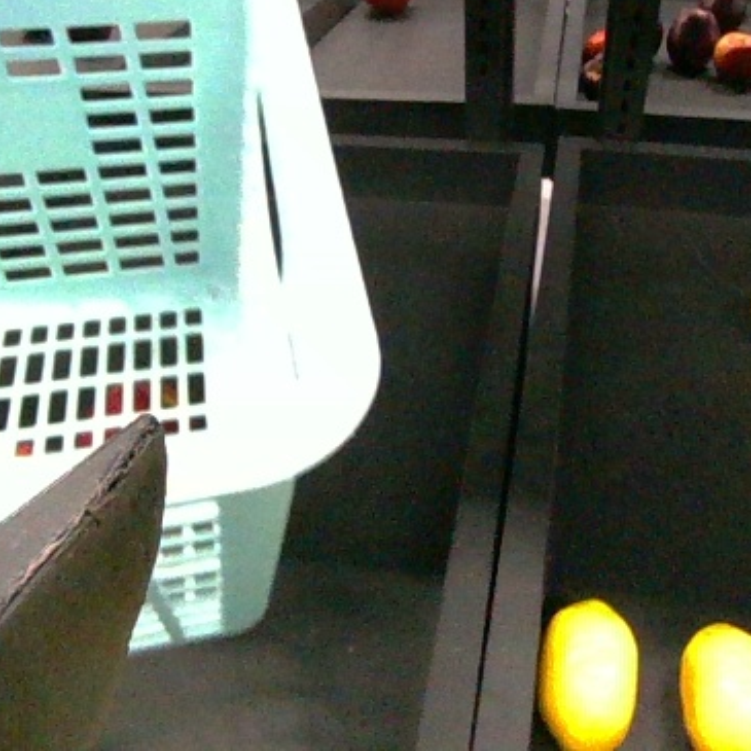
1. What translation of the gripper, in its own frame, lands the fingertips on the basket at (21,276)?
Left by 0.243 m, down by 0.166 m, forward by 0.320 m.
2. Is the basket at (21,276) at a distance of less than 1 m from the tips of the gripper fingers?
Yes.
